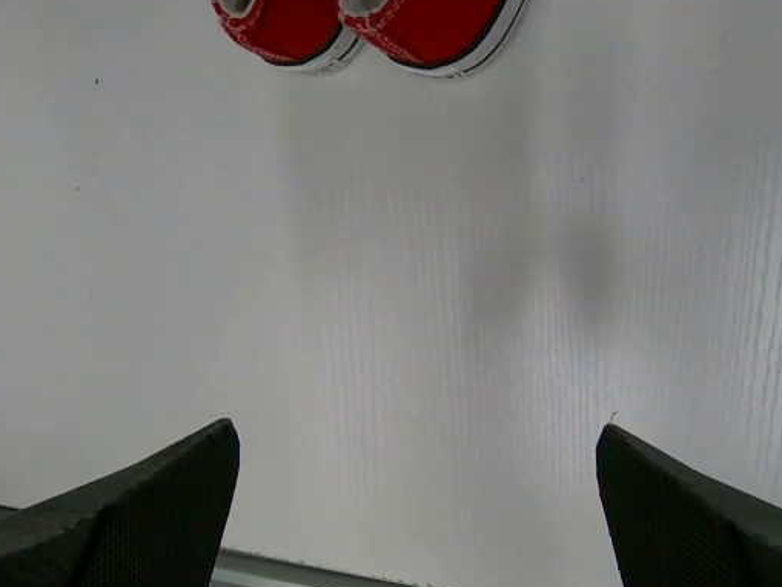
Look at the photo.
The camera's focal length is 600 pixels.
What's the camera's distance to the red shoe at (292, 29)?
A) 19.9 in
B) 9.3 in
B) 9.3 in
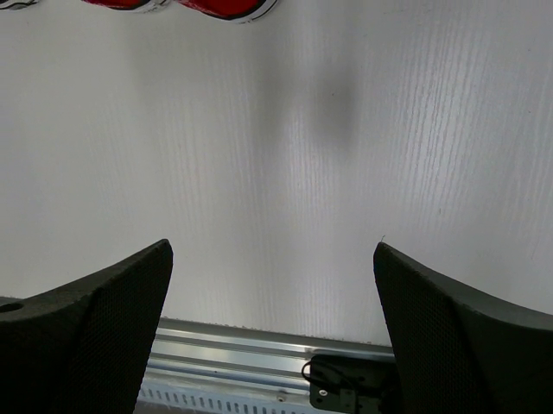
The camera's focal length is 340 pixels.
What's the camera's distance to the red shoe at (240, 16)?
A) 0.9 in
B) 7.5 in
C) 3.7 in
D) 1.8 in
B) 7.5 in
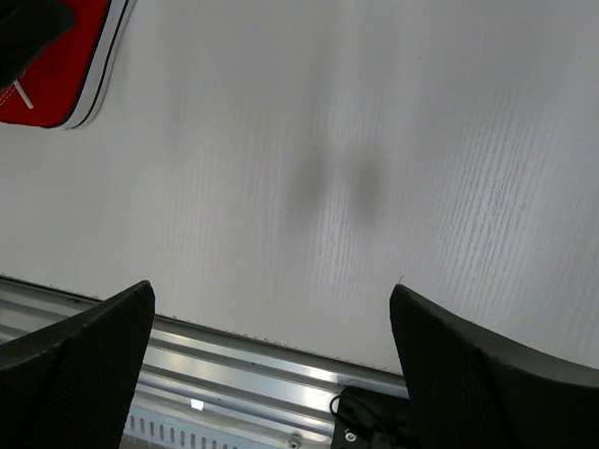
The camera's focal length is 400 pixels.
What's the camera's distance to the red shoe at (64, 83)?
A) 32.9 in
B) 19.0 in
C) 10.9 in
C) 10.9 in
